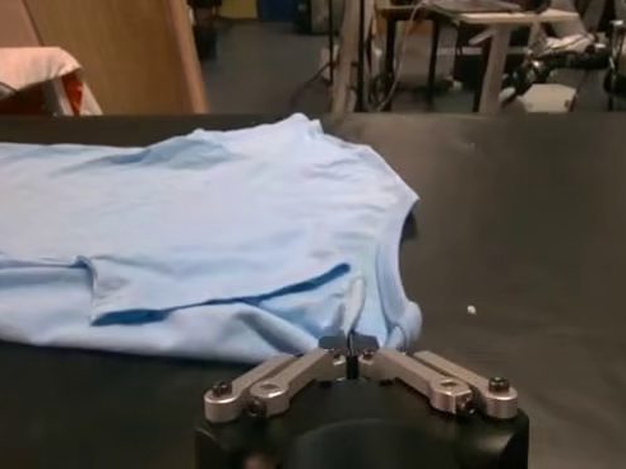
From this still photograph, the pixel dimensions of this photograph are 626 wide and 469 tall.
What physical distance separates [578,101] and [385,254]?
3.37m

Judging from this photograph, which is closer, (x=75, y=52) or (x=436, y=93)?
(x=75, y=52)

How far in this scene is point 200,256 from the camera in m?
0.31

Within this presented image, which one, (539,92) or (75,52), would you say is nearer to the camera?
(75,52)

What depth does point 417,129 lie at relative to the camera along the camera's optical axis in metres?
0.52

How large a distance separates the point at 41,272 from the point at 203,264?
0.11 m

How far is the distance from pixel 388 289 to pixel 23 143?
52.8 cm

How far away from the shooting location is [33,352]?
25.3 cm

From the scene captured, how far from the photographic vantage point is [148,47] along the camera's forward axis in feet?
5.93

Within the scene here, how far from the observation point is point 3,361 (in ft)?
0.82

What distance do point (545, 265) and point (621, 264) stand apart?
0.06 meters

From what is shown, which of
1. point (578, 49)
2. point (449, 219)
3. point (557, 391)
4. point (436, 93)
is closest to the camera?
point (557, 391)

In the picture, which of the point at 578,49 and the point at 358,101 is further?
the point at 358,101

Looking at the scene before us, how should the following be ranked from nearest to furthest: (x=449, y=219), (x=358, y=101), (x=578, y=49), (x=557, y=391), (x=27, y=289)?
(x=557, y=391)
(x=27, y=289)
(x=449, y=219)
(x=578, y=49)
(x=358, y=101)

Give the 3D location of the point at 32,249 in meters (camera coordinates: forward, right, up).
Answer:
(0.339, -0.224, -0.012)

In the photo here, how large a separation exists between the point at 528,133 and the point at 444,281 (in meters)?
0.31

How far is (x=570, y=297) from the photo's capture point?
269mm

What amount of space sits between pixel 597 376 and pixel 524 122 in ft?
1.30

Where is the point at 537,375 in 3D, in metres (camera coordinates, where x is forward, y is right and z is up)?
(0.221, 0.122, -0.077)

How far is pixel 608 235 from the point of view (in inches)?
12.78

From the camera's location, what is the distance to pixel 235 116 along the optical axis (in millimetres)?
590

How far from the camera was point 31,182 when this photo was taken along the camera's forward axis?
17.59 inches

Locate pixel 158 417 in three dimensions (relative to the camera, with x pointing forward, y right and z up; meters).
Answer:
(0.212, -0.078, -0.093)
